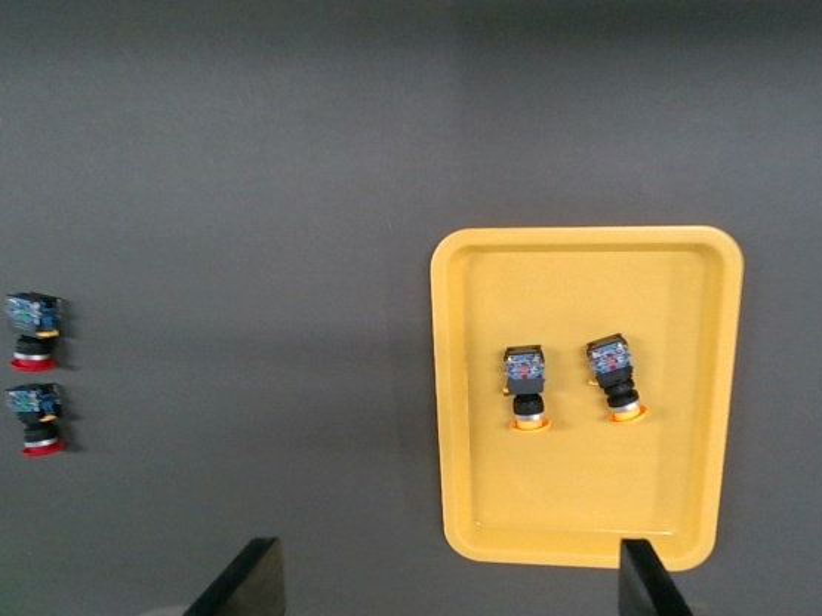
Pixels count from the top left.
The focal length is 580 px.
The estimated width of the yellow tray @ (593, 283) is 271 mm.
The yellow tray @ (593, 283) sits 526 mm from the camera.
